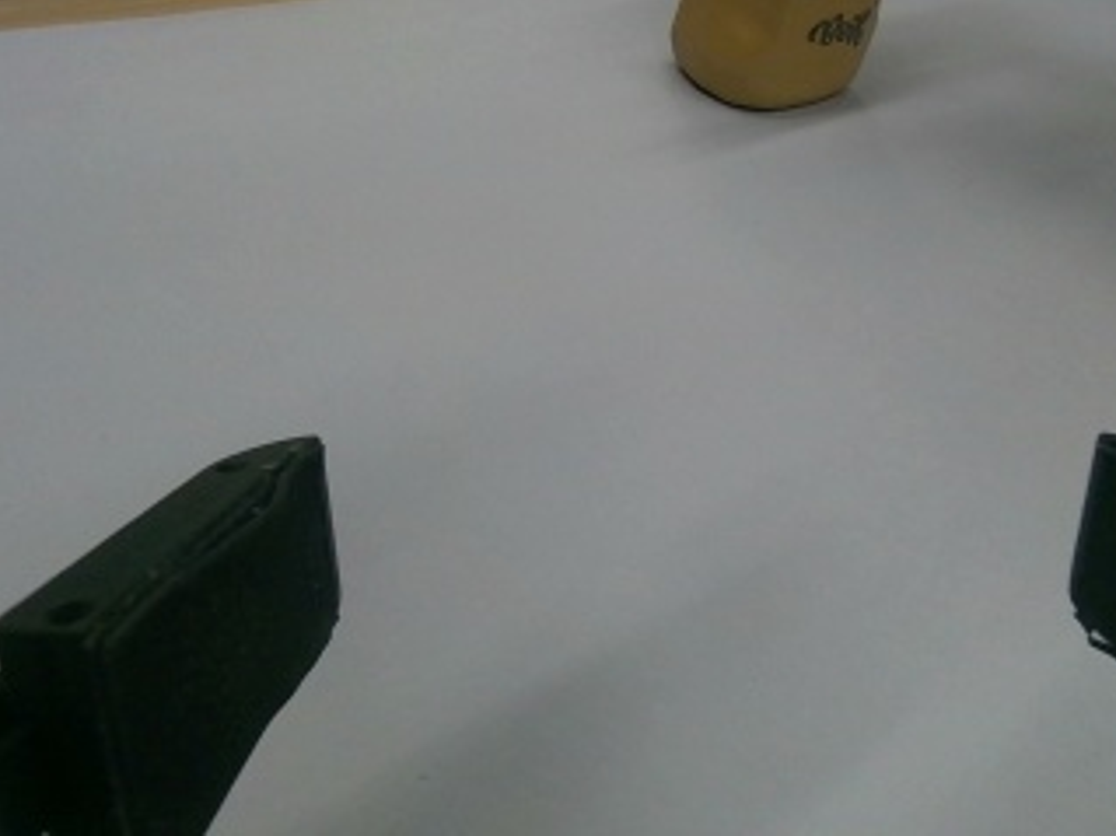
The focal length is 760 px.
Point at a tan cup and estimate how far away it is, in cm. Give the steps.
Pixel: (767, 50)
Endpoints: (676, 52), (862, 52)
Size in pixels = 862 - 676 = 186 px
Real size ≈ 7.6 cm
Depth = focal length × real size / size in pixels = 760 × 7.6 / 186 = 31.1 cm
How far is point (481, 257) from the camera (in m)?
0.230
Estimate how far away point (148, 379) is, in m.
0.183
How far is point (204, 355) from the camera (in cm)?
19.0
